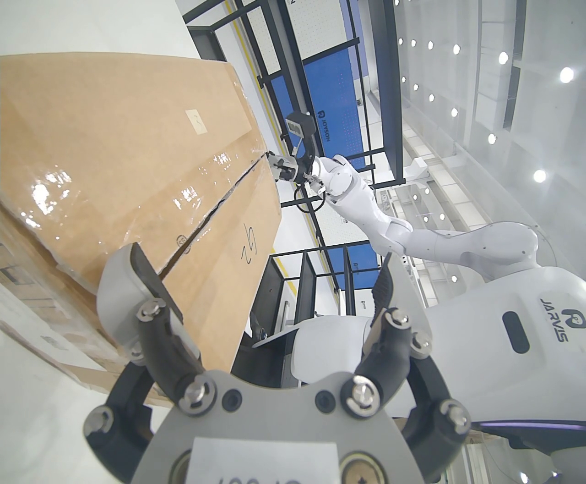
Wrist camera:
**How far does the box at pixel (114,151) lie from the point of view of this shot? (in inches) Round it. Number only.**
5

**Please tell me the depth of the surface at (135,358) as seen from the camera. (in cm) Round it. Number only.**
8

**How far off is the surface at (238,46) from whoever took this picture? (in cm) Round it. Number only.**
219

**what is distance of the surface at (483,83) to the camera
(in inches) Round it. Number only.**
140

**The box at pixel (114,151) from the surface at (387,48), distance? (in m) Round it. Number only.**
0.87

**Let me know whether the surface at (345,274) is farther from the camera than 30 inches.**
yes

